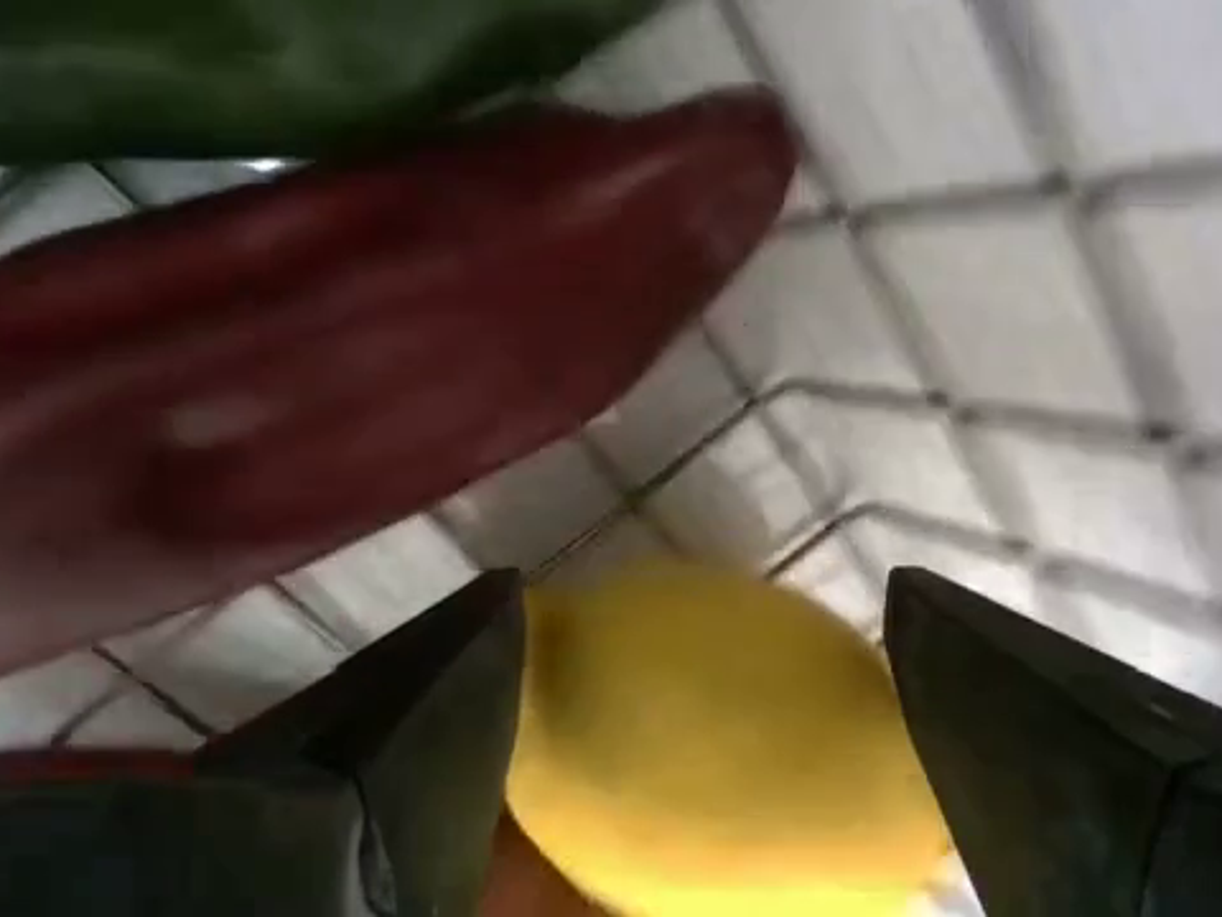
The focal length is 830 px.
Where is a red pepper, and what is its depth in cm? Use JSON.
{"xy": [240, 370], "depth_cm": 10.0}
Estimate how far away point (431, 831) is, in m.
0.071
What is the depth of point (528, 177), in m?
0.108
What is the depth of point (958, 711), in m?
0.086
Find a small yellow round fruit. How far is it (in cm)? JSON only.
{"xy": [719, 793], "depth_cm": 10.8}
